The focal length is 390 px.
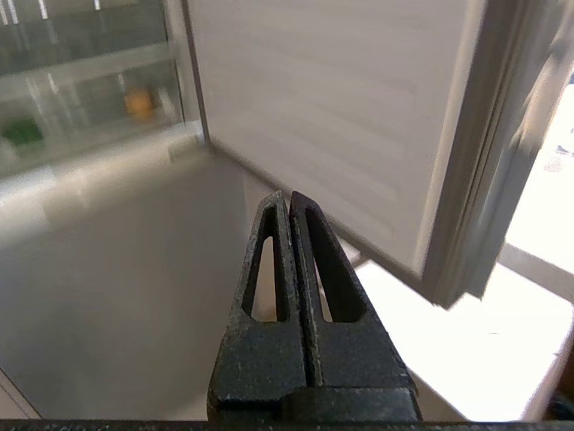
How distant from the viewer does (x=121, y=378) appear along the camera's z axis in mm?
932

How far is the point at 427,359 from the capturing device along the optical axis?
1.33 metres

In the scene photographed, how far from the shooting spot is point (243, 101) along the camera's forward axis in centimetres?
63.8

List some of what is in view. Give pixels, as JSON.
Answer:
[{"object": "orange ball", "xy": [138, 102]}]

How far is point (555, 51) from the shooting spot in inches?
12.61

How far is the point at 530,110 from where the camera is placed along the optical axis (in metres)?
0.35

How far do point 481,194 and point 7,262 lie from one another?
2.417 feet

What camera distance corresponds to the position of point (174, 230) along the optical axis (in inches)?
33.13

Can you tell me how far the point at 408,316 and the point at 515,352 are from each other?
34.4 centimetres

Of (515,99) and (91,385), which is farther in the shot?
(91,385)

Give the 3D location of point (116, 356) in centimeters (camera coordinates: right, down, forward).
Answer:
(-40.9, 33.7, 89.1)

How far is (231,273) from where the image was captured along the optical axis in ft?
3.31

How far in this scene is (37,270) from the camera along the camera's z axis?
2.246 ft

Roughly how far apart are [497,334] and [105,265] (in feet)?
4.28

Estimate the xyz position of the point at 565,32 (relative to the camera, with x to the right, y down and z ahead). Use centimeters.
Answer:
(21.2, -14.0, 31.2)

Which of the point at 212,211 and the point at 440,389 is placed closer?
the point at 212,211

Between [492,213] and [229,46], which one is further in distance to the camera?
[229,46]

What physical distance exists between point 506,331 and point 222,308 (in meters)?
1.02
